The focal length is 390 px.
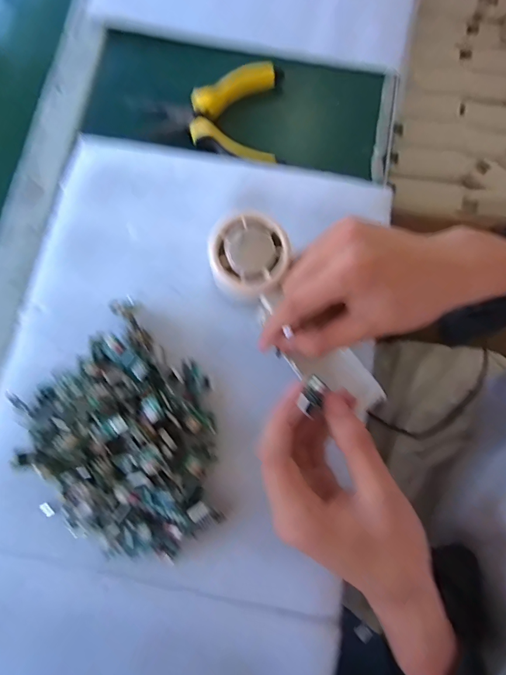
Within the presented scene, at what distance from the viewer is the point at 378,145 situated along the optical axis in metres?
0.371

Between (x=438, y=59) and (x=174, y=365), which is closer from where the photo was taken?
(x=174, y=365)

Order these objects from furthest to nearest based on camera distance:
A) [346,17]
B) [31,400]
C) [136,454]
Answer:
1. [346,17]
2. [31,400]
3. [136,454]

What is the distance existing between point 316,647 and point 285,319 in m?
0.220

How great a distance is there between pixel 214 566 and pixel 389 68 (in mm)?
460

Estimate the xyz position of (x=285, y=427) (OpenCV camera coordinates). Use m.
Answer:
(0.019, 0.052, 0.229)

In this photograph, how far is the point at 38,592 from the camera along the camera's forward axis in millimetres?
272

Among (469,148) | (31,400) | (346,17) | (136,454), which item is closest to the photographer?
(136,454)

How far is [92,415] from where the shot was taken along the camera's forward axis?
25.7 cm

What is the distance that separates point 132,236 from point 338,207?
174 millimetres

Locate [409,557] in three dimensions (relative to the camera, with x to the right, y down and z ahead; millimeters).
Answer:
(89, 124, 222)

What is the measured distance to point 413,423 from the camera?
433 mm

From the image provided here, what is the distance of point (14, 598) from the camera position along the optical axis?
27.3 centimetres

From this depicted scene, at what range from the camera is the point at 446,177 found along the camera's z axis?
20.95 inches

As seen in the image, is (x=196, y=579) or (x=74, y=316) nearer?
(x=196, y=579)

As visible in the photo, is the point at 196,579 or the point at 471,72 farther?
the point at 471,72

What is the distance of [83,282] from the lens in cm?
31.6

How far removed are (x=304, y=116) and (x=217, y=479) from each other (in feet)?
1.184

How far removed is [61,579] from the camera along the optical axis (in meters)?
0.272

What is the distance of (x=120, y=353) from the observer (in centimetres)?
27.7

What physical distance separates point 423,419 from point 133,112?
0.426 m

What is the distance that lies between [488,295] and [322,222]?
0.452 feet

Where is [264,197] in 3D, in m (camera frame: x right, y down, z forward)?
(0.010, -0.118, 0.332)
